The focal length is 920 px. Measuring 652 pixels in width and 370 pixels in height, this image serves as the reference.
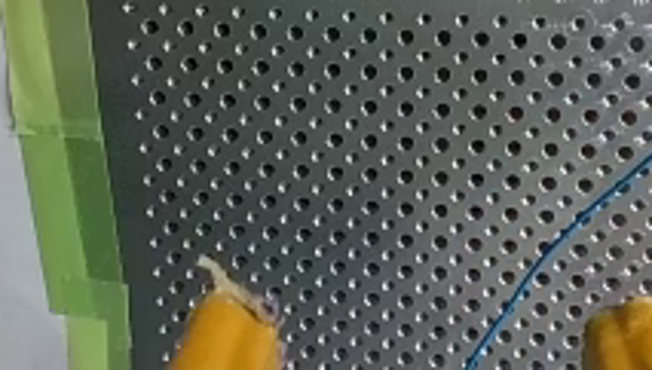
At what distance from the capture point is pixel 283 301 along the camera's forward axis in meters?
0.56

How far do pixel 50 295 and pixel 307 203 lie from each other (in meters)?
0.18

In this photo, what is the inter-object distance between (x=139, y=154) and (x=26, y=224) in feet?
0.30

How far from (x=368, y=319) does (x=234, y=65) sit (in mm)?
171

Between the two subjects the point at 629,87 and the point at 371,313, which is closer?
the point at 629,87

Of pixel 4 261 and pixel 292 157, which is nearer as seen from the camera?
pixel 292 157

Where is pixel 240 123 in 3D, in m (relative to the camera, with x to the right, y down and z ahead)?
(-0.048, -0.034, 0.525)

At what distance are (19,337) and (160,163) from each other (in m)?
0.17

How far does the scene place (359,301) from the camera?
553mm

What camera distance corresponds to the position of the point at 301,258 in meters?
0.55

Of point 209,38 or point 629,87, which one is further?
point 209,38

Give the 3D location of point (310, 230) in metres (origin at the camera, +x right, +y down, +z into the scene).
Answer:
(-0.009, 0.027, 0.541)

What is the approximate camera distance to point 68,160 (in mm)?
556

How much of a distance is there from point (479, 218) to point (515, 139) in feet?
0.17

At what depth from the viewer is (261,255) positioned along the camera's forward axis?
554mm

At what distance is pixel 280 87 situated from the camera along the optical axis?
51.4 cm

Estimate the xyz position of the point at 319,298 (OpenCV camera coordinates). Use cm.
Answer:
(-0.4, 6.8, 55.7)

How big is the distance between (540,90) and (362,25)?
0.10m

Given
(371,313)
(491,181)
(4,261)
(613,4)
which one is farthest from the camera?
(4,261)

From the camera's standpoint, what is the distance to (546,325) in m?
0.53

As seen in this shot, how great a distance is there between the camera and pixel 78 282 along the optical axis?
58.7cm

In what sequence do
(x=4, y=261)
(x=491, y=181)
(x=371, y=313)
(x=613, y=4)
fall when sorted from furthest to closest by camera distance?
1. (x=4, y=261)
2. (x=371, y=313)
3. (x=491, y=181)
4. (x=613, y=4)

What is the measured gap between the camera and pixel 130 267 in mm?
576
